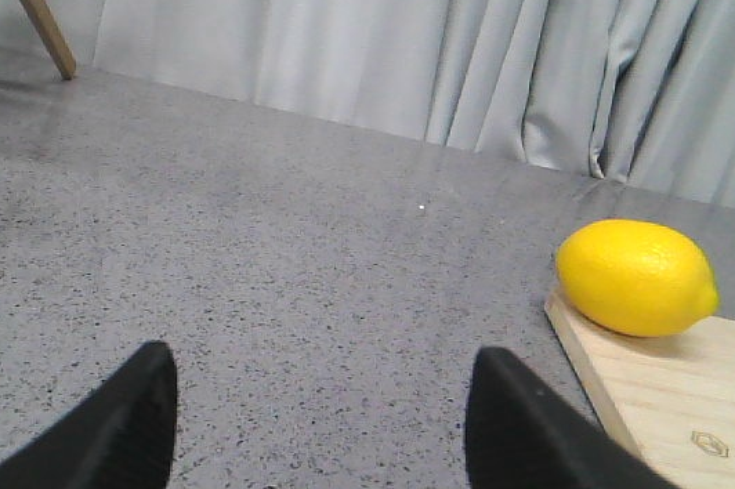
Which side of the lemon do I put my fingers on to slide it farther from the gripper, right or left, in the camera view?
left
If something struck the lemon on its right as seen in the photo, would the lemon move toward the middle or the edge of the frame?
the middle
